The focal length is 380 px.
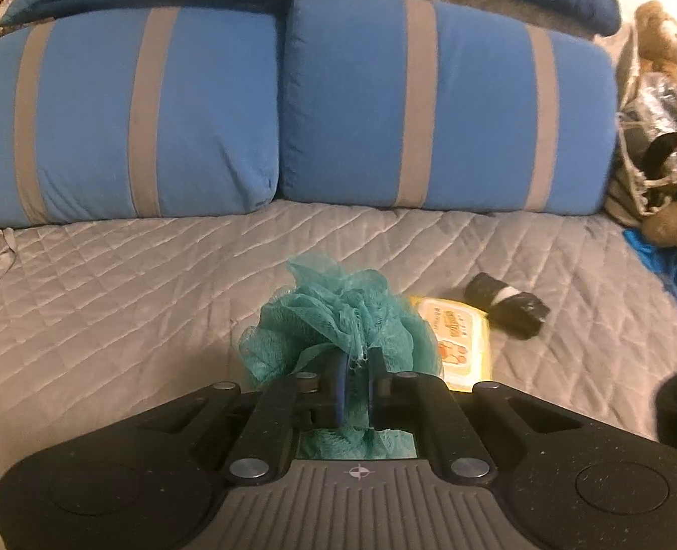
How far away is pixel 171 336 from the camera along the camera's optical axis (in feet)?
1.117

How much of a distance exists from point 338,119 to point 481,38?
0.850 ft

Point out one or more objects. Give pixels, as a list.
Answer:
- teal loofah (337, 324)

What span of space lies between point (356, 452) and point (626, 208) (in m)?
0.703

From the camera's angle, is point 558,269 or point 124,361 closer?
point 124,361

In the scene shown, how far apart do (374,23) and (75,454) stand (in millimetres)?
559

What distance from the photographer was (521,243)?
485mm

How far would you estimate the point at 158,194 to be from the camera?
488mm

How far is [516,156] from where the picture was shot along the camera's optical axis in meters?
0.514

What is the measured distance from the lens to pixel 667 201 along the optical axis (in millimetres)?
479

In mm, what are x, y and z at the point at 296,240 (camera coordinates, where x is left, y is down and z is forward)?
(54, -45, 480)

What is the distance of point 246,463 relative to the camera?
6.2cm

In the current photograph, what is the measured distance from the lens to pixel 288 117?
495 mm

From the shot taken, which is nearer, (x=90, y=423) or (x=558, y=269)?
(x=90, y=423)

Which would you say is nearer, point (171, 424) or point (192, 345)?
point (171, 424)

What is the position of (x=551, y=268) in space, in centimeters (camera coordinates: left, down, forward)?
(-28.8, -0.9, 44.8)

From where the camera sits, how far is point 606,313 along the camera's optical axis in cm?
38.2

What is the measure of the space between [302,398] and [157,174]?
481 mm
